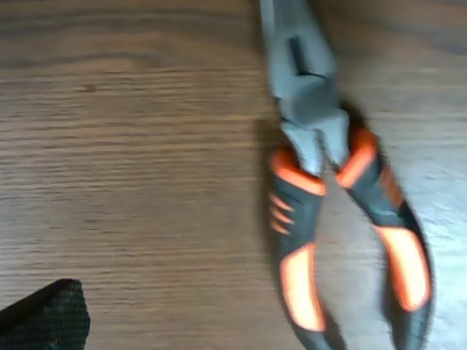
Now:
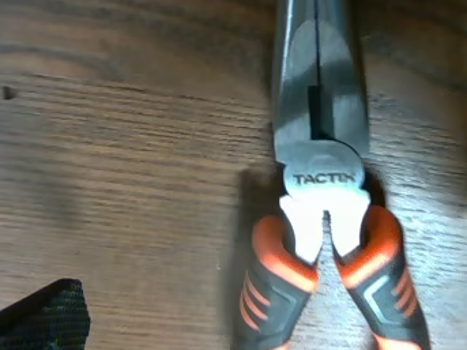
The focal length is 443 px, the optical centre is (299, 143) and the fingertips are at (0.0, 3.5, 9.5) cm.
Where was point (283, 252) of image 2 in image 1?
[294, 167]
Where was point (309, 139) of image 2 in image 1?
[294, 76]
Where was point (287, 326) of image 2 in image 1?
[310, 227]
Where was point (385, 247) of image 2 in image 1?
[365, 149]
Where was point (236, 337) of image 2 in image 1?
[273, 247]
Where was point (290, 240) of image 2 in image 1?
[297, 158]
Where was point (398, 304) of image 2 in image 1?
[386, 196]
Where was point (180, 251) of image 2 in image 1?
[222, 192]
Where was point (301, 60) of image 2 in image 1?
[279, 19]
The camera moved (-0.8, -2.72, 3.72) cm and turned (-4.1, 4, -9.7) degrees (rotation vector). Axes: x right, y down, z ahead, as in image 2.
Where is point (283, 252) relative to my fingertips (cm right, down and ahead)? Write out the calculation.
In image 1: (294, 167)
Lens distortion: small
Without the rotation = (294, 167) rotated by (4.1, -4, 9.7) degrees = (262, 132)
Shift in y = 132 - 252 = -120 px
Pixels from centre = 132 - 143 = -11 px
Depth = (focal length × move down - pixels from centre × move ahead) / shift = (443 × (-2.72) - (-11) × 3.72) / (-120) = (-1204.96 - (-40.92)) / (-120) = -1164.04 / (-120) = 9.7 cm
Right of the camera = (x - centre x) × depth / focal length = (283 - 299) × 9.7 / 443 = -0.4 cm
Down from the camera = (y - centre y) × depth / focal length = (252 - 143) × 9.7 / 443 = 2.4 cm
From the fingertips = (right, down, depth) - fingertips = (-0.4, 2.4, 9.7) - (0.0, 3.5, 9.5) = (-0.4, -1.1, 0.2) cm
If I closed now, would that point be between the fingertips? maybe
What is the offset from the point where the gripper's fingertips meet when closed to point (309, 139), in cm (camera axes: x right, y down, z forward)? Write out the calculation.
In image 1: (294, 76)
Lens distortion: small
Without the rotation = (294, 76) rotated by (4.1, -4, 9.7) degrees = (277, 41)
Shift in y = 41 - 139 = -98 px
Pixels from centre = 41 - 143 = -102 px
Depth = (focal length × move down - pixels from centre × move ahead) / shift = (443 × (-2.72) - (-102) × 3.72) / (-98) = (-1204.96 - (-379.44)) / (-98) = -825.52 / (-98) = 8.4 cm
Right of the camera = (x - centre x) × depth / focal length = (309 - 299) × 8.4 / 443 = 0.2 cm
Down from the camera = (y - centre y) × depth / focal length = (139 - 143) × 8.4 / 443 = -0.1 cm
From the fingertips = (right, down, depth) - fingertips = (0.2, -0.1, 8.4) - (0.0, 3.5, 9.5) = (0.2, -3.6, -1.1) cm
If I closed now, would that point be between the fingertips? no
